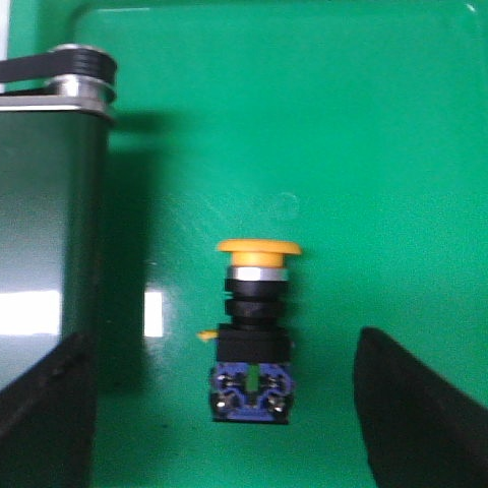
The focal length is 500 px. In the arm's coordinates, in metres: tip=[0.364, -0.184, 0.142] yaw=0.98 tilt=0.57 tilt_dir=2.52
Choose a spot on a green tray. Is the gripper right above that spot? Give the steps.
Green tray: at (371, 132)
Spot straight below the gripper: (232, 354)
Error right in the picture ≈ 0.079 m
Error up in the picture ≈ 0.114 m
Picture right, in the arm's axes = (cos(yaw), sin(yaw)) = (cos(0.98), sin(0.98)) = (0.557, 0.830)
Picture up, in the arm's axes = (-sin(yaw), cos(yaw)) = (-0.830, 0.557)
Move = error right × picture right + error up × picture up = 0.079 × (0.557, 0.830) + 0.114 × (-0.830, 0.557) = (-0.051, 0.129) m
New position = tip + move = (0.364, -0.184) + (-0.051, 0.129) = (0.313, -0.055) m
Length of the move = √((-0.051)² + 0.129²) = 0.139 m
Lined up (within 0.02 m)? 0.139 ≥ 0.02, so no
